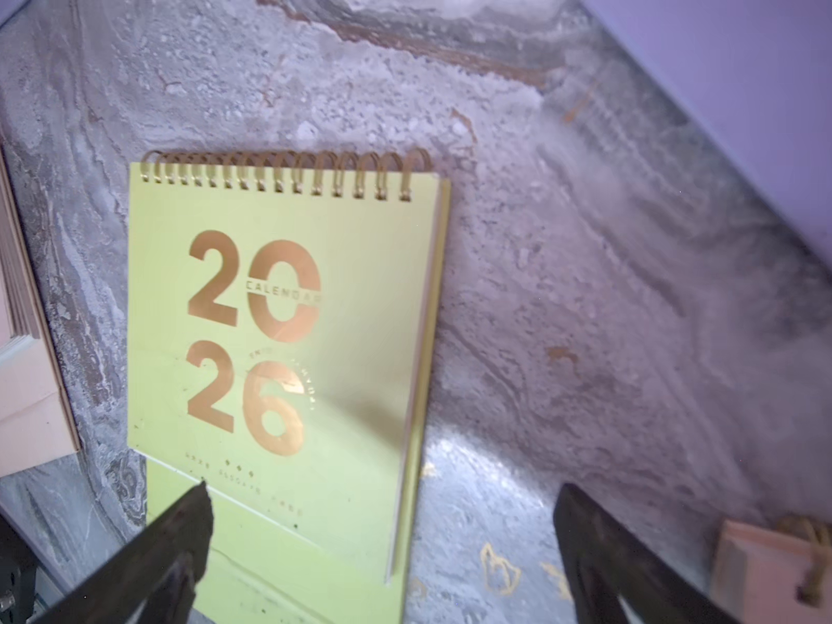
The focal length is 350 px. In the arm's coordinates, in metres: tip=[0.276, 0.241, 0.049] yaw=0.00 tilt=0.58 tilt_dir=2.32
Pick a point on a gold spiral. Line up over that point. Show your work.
Gold spiral: at (212, 170)
Where the gripper would land: (414, 457)
Gap right in the image ≈ -0.084 m
Gap up in the image ≈ 0.100 m
Image right, in the arm's axes = (cos(yaw), sin(yaw)) = (cos(0.00), sin(0.00)) = (1.000, 0.000)
Image up, in the arm's axes = (-sin(yaw), cos(yaw)) = (0.000, 1.000)
Move = gap right × image right + gap up × image up = -0.084 × (1.000, 0.000) + 0.100 × (0.000, 1.000) = (-0.084, 0.100) m
New position = tip + move = (0.276, 0.241) + (-0.084, 0.100) = (0.192, 0.341) m
Length of the move = √((-0.084)² + 0.100²) = 0.131 m
Already lined up (within 0.02 m)? 0.131 ≥ 0.02, so no
